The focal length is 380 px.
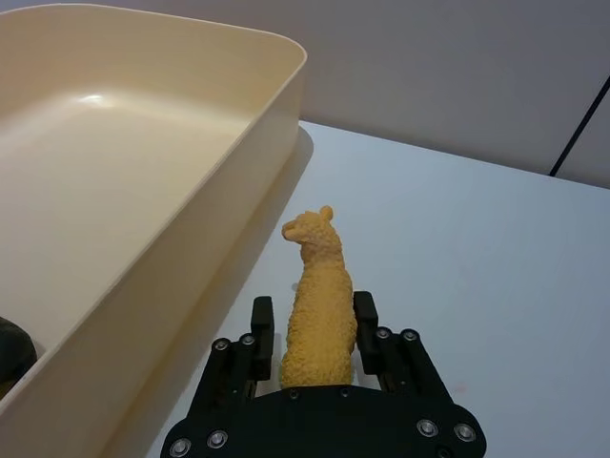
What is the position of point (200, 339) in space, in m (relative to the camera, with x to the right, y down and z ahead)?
(-0.054, 0.056, 0.189)

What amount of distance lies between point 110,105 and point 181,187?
14.5 cm

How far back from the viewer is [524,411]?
6.94 inches

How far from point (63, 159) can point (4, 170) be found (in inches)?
1.60

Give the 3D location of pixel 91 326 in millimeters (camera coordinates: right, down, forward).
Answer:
(-63, 29, 109)

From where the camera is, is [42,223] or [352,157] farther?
[352,157]

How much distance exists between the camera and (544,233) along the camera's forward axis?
0.899 feet

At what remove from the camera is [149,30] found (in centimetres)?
31.1

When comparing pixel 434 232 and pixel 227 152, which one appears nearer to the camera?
pixel 227 152

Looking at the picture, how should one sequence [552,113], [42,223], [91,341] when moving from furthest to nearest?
[552,113] > [42,223] > [91,341]

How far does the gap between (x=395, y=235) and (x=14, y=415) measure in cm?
21.6

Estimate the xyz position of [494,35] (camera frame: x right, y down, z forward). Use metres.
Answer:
(0.141, -0.146, 0.279)

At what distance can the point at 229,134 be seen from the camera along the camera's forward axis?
33.4 cm

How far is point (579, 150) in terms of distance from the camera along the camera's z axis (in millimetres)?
313

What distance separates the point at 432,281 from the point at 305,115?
21.1 centimetres

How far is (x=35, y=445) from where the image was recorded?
0.334 ft

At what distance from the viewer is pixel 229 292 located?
21.0 cm

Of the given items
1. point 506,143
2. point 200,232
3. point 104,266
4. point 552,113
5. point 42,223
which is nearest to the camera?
point 200,232

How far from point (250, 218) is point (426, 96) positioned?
0.625ft

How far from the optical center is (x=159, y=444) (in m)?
0.154

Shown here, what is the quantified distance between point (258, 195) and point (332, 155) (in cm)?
10.1

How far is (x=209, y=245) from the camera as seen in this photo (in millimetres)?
183
